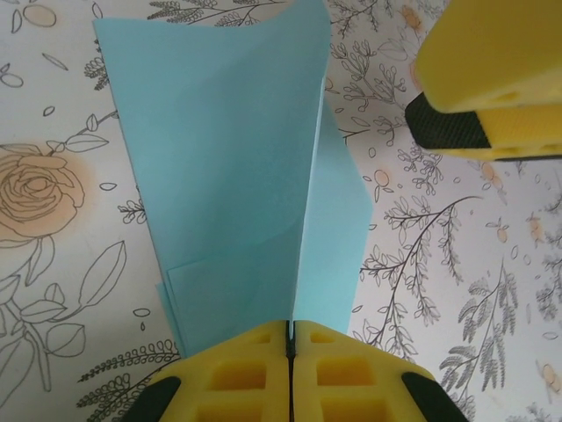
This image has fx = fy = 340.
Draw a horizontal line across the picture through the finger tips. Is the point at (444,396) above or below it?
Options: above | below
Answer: below
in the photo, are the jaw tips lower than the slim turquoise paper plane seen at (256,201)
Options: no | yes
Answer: yes
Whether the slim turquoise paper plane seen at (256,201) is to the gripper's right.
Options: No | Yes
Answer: No
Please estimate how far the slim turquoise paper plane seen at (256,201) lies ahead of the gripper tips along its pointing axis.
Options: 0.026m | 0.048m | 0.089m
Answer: 0.048m
